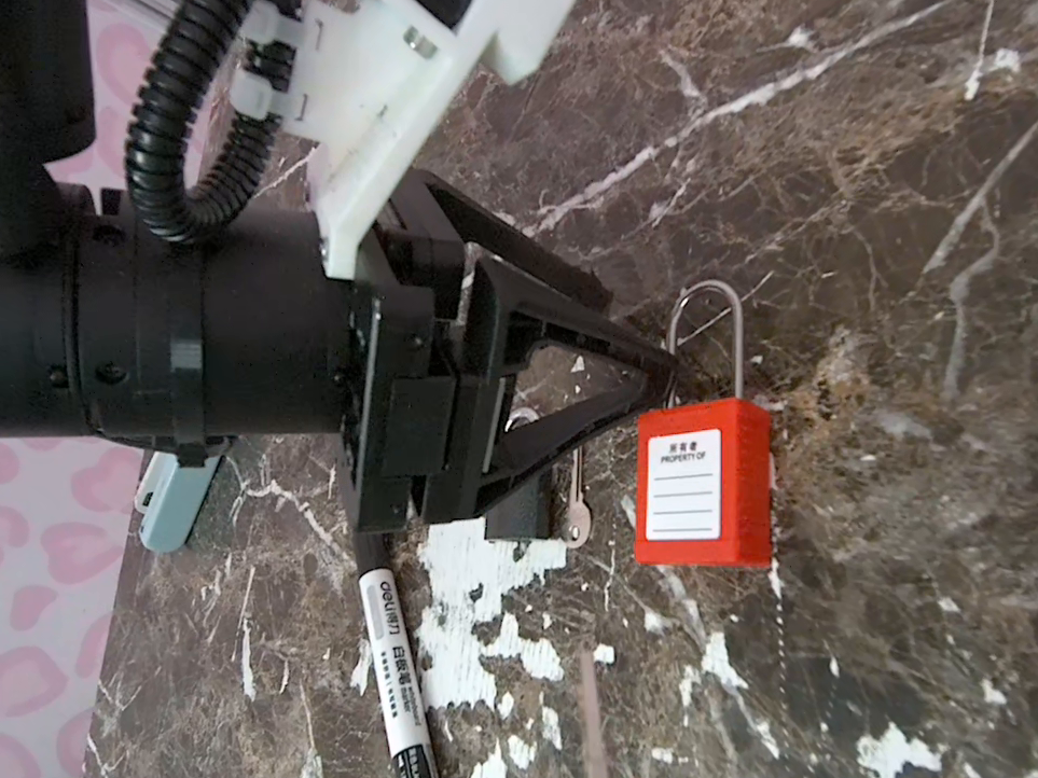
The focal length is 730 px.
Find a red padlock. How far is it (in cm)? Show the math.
Location: (704, 447)
Edges: (639, 421), (769, 425)
Apparent size = √((769 − 639)² + (425 − 421)²) = 130 px
Actual size ≈ 4.1 cm
Distance from the camera = focal length × actual size ÷ apparent size = 730 × 4.1 ÷ 130 = 23.0 cm
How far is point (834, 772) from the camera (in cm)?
19.4
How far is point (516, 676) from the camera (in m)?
0.282
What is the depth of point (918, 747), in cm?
18.1
